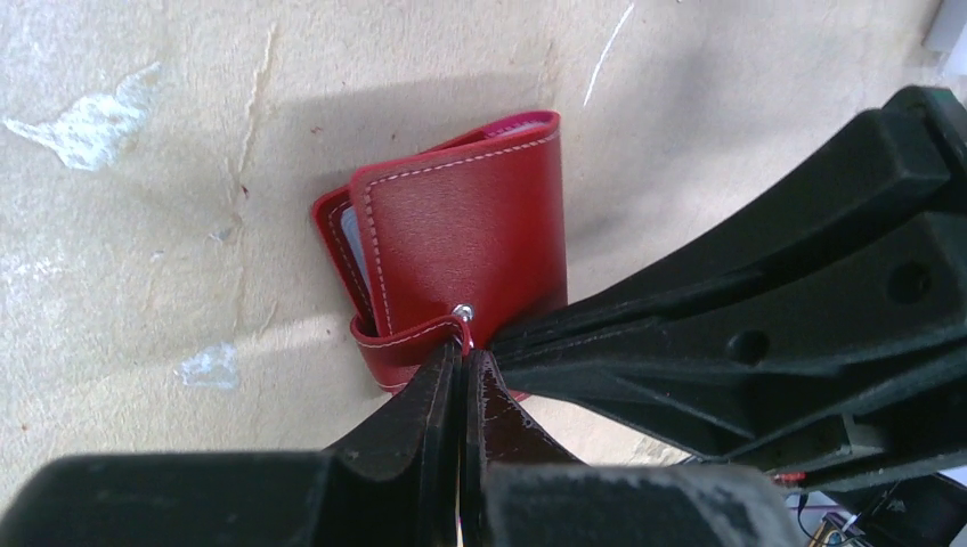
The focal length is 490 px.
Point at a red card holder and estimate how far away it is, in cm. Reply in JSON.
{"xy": [441, 225], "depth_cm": 13.3}
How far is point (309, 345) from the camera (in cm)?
15.8
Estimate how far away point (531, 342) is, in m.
0.153
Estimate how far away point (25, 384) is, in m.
0.120
